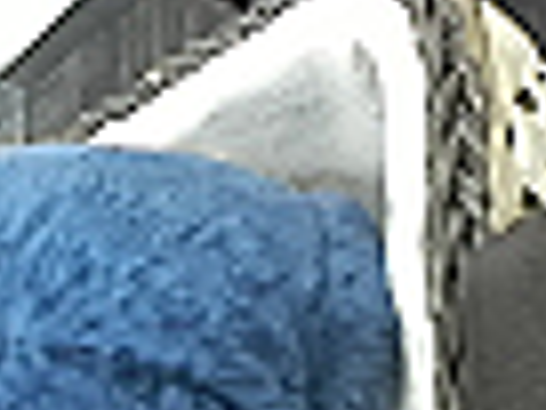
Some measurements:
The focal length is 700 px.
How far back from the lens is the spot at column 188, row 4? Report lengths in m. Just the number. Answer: 1.63
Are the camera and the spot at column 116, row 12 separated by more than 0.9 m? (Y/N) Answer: Y.
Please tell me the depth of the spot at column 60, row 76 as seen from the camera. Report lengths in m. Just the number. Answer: 2.02
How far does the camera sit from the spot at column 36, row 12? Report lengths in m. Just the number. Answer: 1.83
